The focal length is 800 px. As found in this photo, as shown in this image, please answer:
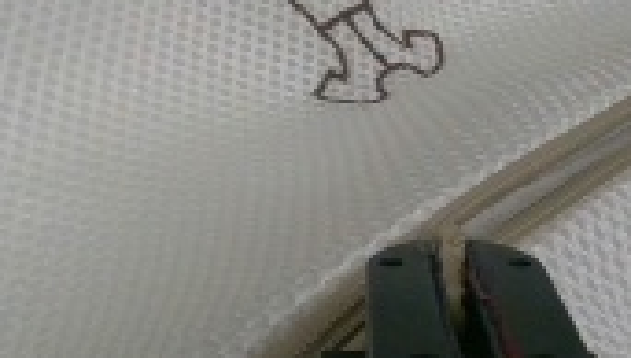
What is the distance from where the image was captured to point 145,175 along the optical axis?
0.200 metres

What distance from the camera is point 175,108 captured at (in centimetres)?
20.9

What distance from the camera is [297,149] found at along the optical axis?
0.204 metres

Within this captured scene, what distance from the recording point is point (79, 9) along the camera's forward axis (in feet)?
0.681

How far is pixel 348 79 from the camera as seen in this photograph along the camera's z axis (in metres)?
0.224

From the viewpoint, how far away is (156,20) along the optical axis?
0.215 meters

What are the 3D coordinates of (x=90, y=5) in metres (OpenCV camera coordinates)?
(-0.055, -0.042, 0.209)

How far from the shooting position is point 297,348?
13.0 cm

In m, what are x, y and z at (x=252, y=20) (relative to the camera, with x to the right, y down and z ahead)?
(-0.016, -0.042, 0.224)

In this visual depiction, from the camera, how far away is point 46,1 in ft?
0.672

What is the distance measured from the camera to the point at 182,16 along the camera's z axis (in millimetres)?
218
